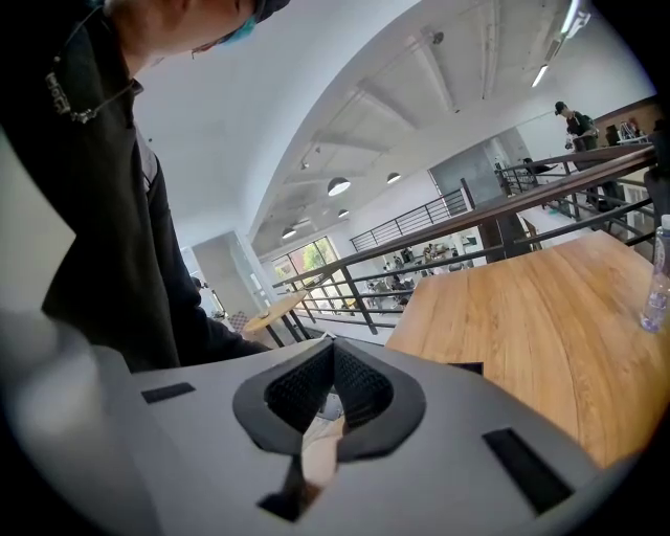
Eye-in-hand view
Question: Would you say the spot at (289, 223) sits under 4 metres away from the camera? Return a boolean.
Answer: false

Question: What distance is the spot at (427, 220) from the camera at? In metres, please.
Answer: 5.452 metres

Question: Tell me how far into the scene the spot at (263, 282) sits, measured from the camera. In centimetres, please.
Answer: 279.1 centimetres

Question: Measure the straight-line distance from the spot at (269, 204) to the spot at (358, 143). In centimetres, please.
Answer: 357.6 centimetres

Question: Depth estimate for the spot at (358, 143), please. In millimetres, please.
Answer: 3915 millimetres

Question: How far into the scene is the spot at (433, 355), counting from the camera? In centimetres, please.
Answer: 37.3 centimetres

